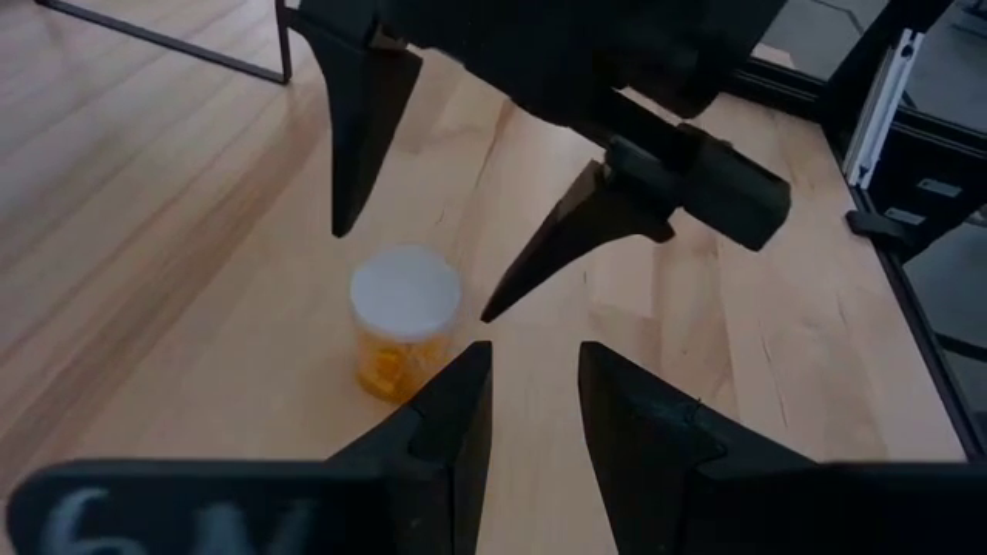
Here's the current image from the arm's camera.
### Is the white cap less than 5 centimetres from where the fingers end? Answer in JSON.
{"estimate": false}

